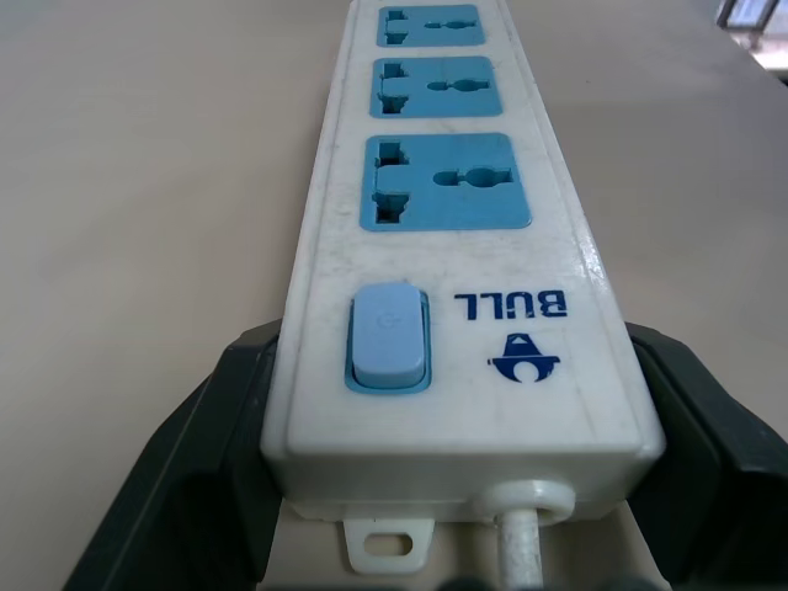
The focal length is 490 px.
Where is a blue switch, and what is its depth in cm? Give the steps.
Pixel: (388, 336)
Endpoints: (351, 336), (424, 336)
Size in the image = 424 − 351 = 73 px
True size ≈ 1.1 cm
Distance from the camera = focal length × true size ÷ size in the image = 490 × 1.1 ÷ 73 = 7.4 cm
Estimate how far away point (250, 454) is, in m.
0.06
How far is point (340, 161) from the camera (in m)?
0.11
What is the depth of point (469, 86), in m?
0.13
